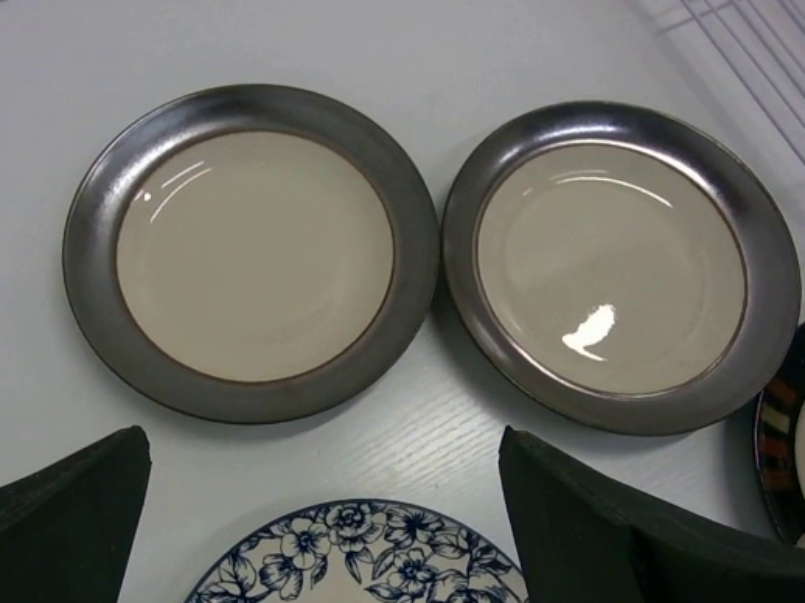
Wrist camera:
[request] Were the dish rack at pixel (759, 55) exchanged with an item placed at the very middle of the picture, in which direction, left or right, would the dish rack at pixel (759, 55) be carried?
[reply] left
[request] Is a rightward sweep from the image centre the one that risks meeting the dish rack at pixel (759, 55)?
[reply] yes
